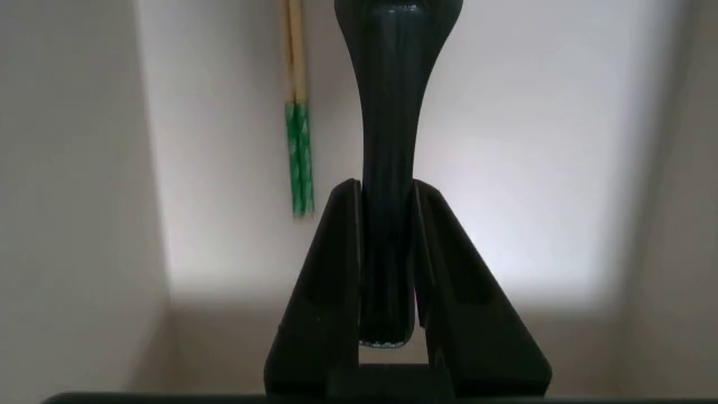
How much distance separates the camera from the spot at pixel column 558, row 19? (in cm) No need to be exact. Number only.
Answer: 22
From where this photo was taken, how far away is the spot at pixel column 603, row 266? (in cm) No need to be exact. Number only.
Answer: 27
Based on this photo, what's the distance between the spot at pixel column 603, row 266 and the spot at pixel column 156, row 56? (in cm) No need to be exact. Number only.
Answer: 34
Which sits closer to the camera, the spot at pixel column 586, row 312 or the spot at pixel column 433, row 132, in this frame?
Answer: spot at pixel column 433, row 132
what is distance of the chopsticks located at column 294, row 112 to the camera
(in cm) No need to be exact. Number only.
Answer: 24
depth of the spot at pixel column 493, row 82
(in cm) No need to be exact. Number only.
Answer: 23
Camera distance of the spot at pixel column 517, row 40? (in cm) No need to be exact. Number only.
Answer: 22
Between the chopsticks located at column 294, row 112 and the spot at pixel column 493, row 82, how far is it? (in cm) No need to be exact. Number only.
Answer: 13
